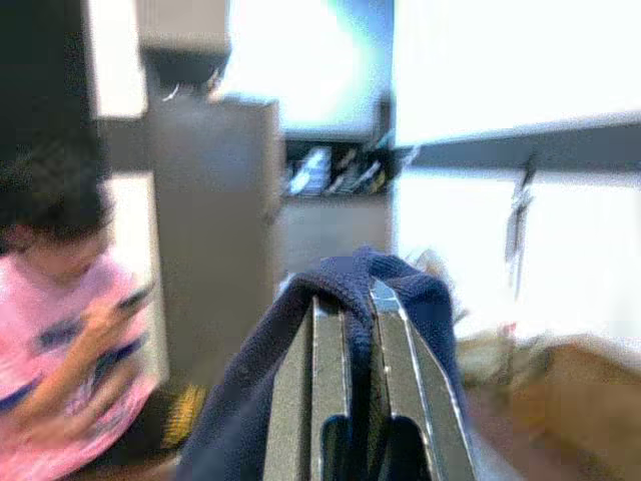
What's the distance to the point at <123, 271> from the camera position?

Estimated at 1068 millimetres.

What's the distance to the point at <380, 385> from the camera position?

Estimated at 74 millimetres.

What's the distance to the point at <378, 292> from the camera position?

Estimated at 96 millimetres.

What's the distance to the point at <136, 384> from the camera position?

Estimated at 1103 millimetres.

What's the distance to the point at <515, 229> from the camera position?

Estimated at 1263 millimetres.

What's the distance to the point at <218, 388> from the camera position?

Estimated at 110 millimetres.

